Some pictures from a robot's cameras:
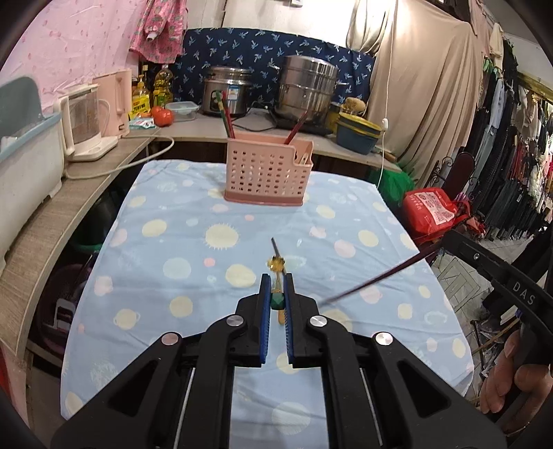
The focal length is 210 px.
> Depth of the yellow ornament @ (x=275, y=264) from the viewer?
0.349 meters
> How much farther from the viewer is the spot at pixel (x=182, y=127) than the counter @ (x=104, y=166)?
0.356 meters
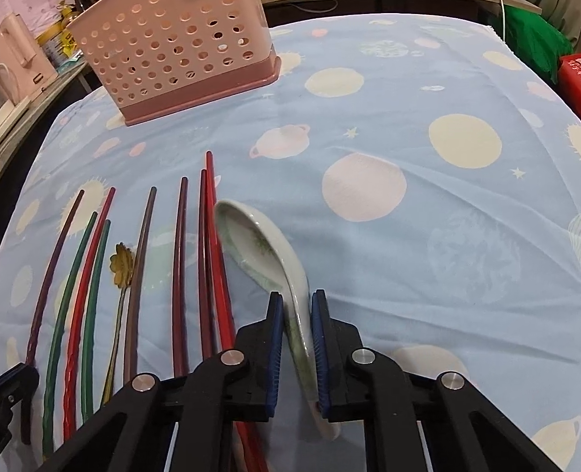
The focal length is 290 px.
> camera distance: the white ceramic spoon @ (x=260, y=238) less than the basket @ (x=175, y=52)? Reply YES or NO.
YES
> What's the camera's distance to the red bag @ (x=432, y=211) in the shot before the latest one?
0.942 meters
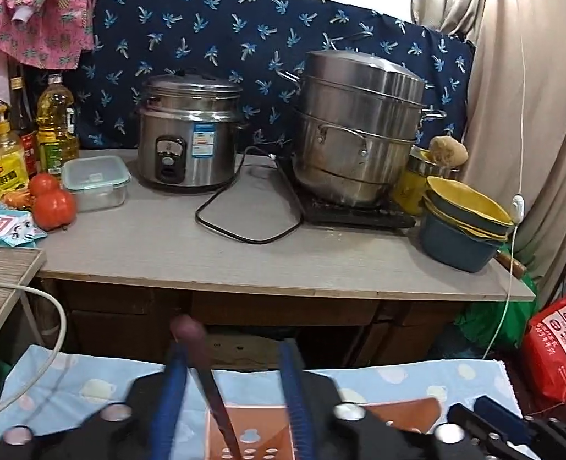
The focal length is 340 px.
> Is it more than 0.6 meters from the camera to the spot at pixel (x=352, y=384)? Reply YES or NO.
NO
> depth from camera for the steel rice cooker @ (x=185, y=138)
0.684 meters
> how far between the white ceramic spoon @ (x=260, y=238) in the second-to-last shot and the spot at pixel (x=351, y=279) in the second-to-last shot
0.047 meters
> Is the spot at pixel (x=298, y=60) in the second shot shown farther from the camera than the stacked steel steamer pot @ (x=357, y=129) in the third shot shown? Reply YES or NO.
NO
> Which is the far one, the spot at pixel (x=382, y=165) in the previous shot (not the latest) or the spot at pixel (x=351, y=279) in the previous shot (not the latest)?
The spot at pixel (x=382, y=165) in the previous shot (not the latest)
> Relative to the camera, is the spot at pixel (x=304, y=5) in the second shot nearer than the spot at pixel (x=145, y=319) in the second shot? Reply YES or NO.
NO
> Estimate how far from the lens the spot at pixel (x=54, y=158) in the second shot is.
0.309 meters
